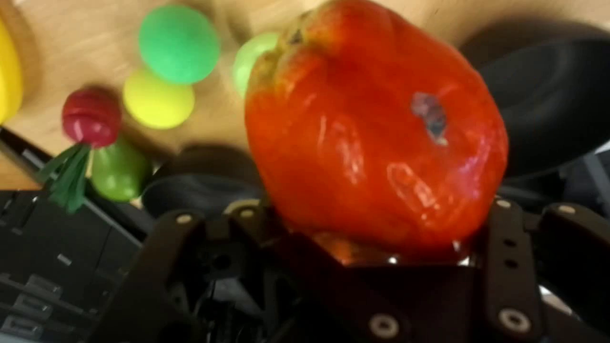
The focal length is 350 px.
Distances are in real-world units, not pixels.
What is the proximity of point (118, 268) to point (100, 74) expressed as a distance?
194.8 cm

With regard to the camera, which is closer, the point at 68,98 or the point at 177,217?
the point at 177,217

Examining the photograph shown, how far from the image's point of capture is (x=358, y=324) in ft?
0.22

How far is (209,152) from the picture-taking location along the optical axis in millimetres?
391

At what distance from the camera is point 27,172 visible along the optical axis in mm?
728

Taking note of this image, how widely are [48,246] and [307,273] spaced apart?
6.201 feet

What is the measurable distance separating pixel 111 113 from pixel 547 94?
0.42m

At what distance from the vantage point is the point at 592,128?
12.20 inches

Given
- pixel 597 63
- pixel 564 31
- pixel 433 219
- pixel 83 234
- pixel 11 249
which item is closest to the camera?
pixel 433 219

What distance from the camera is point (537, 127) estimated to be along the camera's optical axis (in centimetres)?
34.3

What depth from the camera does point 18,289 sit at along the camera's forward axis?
4.588ft

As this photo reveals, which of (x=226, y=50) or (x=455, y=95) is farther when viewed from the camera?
(x=226, y=50)

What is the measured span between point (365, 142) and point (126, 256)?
2.27m

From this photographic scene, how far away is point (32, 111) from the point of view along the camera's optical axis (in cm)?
38.7

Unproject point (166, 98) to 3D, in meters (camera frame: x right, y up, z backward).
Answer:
(-0.121, 0.065, -0.301)

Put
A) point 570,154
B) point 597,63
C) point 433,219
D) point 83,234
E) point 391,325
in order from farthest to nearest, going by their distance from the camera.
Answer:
point 83,234
point 570,154
point 597,63
point 433,219
point 391,325

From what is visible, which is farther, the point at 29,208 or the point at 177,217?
the point at 29,208

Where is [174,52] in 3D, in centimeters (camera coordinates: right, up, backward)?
(-9.8, 9.0, -25.8)

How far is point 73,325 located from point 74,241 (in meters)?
0.39

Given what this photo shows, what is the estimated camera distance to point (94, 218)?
1831 mm

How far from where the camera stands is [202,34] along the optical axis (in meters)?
0.26

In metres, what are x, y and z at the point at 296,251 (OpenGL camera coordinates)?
(-0.002, -0.020, -0.090)

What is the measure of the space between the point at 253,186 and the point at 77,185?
160 millimetres
